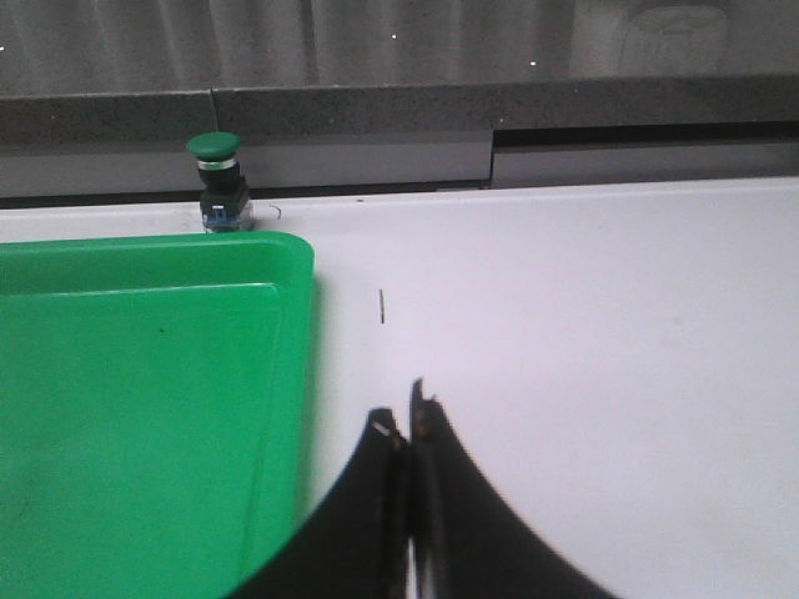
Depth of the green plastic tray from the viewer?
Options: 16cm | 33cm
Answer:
33cm
